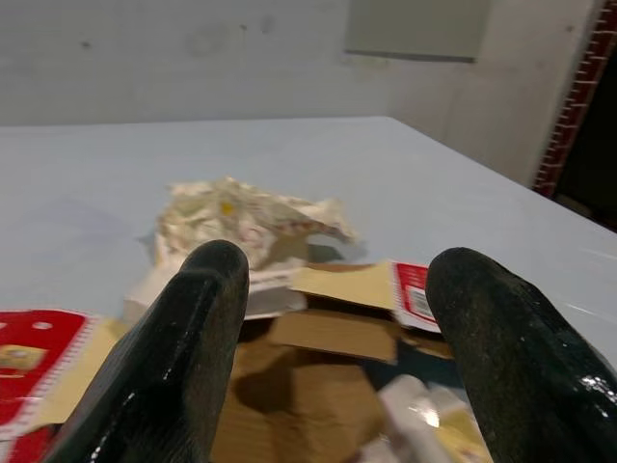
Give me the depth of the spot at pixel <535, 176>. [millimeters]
The depth is 991 mm.
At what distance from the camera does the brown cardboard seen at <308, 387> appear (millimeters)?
It's 181 mm away.
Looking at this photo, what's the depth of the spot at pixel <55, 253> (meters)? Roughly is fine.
Looks like 0.30 m.
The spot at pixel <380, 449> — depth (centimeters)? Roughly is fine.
Depth: 16 cm.
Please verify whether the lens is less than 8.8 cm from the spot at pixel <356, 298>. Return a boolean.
false
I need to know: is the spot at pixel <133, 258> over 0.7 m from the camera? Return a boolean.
false
